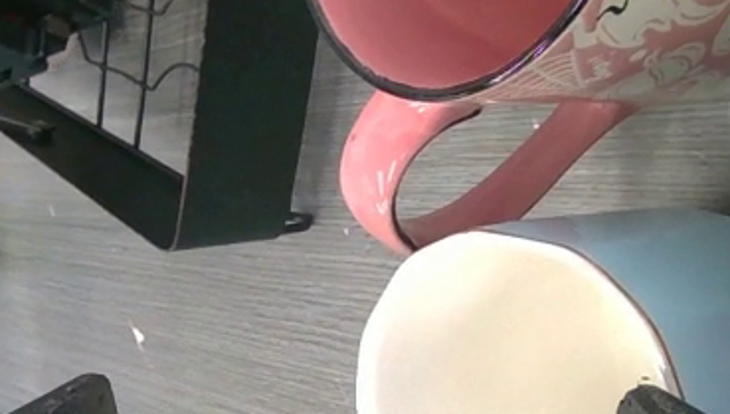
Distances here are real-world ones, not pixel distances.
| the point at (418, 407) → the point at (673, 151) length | 118 millimetres |
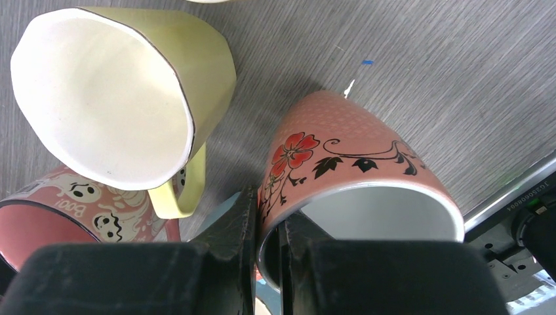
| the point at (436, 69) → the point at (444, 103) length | 27 millimetres |
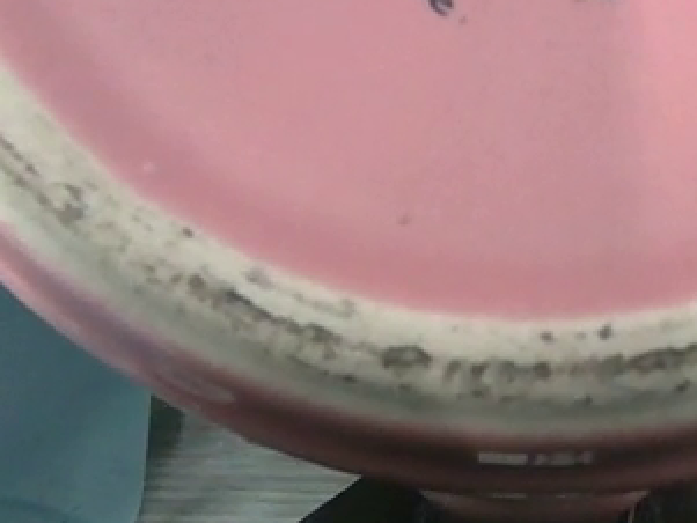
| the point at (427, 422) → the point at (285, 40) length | 27 millimetres |
